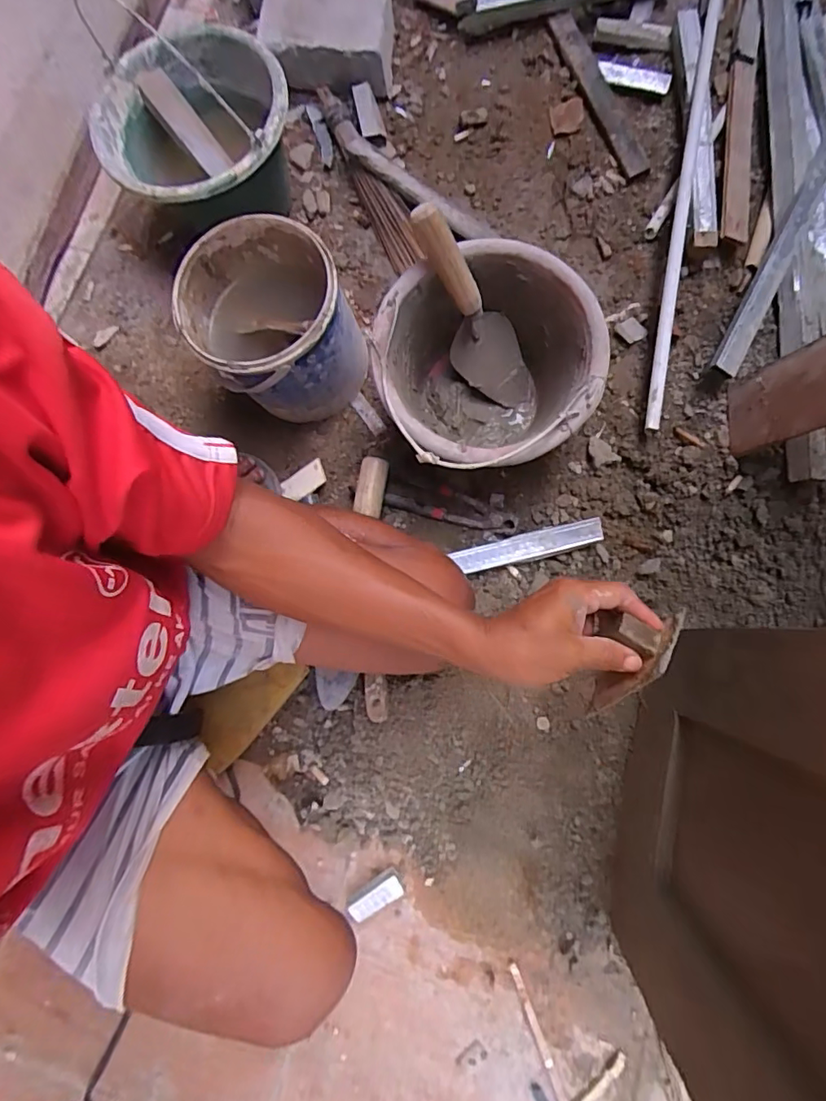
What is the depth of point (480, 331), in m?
0.59
